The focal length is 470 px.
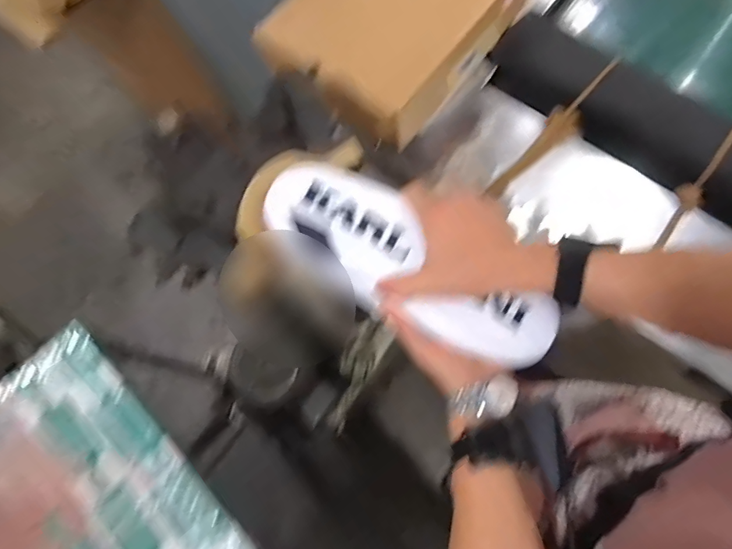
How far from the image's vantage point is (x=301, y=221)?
43.9 centimetres

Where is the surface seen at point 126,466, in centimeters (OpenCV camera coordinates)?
(-34.2, 27.7, 71.2)

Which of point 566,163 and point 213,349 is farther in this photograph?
point 213,349

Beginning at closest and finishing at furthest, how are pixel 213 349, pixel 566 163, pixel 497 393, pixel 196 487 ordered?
pixel 497 393, pixel 196 487, pixel 566 163, pixel 213 349

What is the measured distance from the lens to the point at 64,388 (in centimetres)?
76.5

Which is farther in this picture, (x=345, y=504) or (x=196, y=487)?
(x=345, y=504)

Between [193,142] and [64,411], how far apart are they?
0.495m

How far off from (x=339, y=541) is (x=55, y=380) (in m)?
0.728

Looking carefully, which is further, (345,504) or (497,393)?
(345,504)

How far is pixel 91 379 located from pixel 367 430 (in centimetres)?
73.0

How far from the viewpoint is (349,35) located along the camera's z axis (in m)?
0.758

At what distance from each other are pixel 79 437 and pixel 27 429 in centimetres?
7.9

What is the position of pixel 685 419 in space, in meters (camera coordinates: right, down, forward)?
(0.341, 0.155, 0.466)

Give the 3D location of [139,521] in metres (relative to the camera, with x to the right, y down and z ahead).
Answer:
(-0.314, 0.347, 0.687)

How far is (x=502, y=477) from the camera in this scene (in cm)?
37.9

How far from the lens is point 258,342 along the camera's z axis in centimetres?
104.8

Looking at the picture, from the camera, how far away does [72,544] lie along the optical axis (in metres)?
0.684

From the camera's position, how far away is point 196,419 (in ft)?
4.555

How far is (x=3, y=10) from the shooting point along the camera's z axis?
1116 millimetres

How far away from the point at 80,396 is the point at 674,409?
82.1 cm

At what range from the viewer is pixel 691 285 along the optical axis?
321 millimetres

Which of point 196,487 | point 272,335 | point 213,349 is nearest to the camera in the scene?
point 196,487

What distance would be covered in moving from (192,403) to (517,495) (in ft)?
3.970
